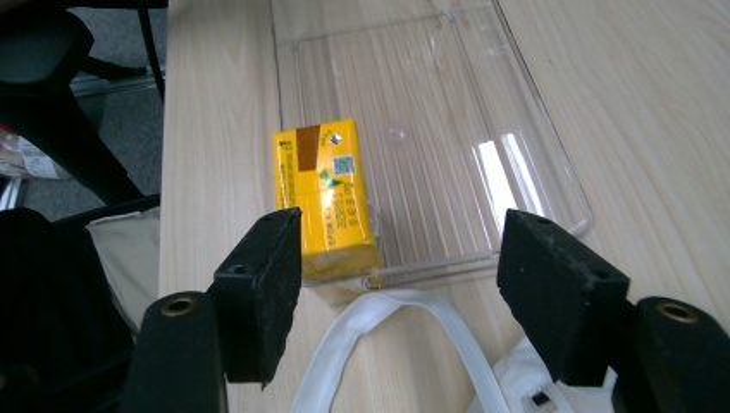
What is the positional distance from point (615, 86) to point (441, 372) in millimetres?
272

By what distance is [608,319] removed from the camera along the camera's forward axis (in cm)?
6.7

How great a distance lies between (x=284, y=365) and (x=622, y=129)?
1.012 feet

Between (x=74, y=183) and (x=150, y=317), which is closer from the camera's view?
(x=150, y=317)

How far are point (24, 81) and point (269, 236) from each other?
1.195ft

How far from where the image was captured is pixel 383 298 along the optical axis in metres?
0.23

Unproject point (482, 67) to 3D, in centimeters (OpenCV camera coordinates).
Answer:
(10.4, -12.2, 32.8)

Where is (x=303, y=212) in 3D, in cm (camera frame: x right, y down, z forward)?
(-2.6, 0.3, 16.0)

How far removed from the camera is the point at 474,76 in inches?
12.76

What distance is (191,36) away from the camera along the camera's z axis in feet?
1.22

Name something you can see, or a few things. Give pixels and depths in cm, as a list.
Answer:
- carton [329,197]: 16.1 cm

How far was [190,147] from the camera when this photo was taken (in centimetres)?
31.9

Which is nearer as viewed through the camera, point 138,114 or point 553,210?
point 553,210

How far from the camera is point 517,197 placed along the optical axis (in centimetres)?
27.7

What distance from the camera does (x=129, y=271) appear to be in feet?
1.21

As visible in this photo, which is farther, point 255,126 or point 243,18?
point 243,18

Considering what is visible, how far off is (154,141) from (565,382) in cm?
124.7

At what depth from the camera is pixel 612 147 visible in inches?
11.36
